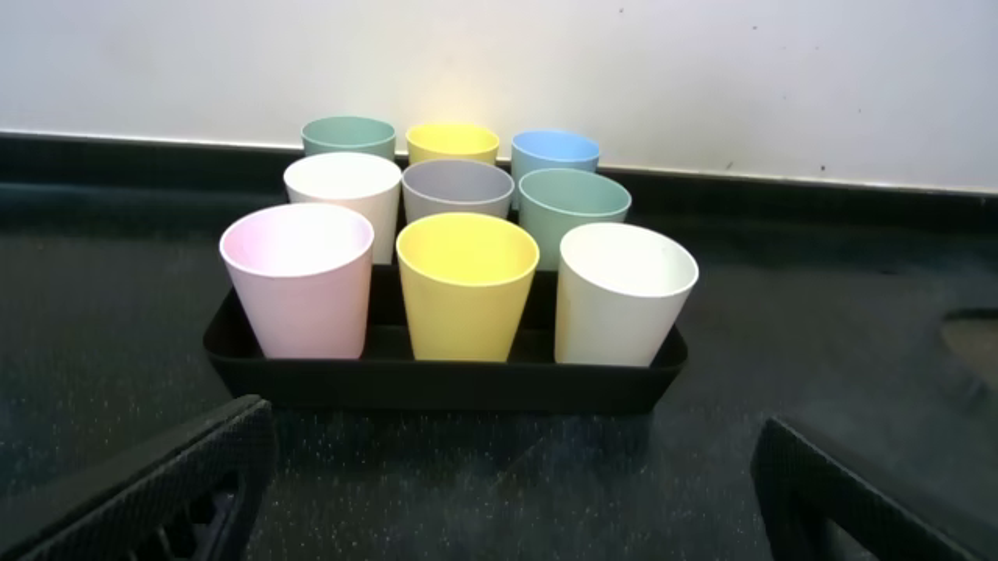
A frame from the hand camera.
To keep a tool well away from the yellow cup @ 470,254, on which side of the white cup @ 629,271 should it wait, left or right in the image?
right
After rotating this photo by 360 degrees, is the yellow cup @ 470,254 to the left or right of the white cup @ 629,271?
left
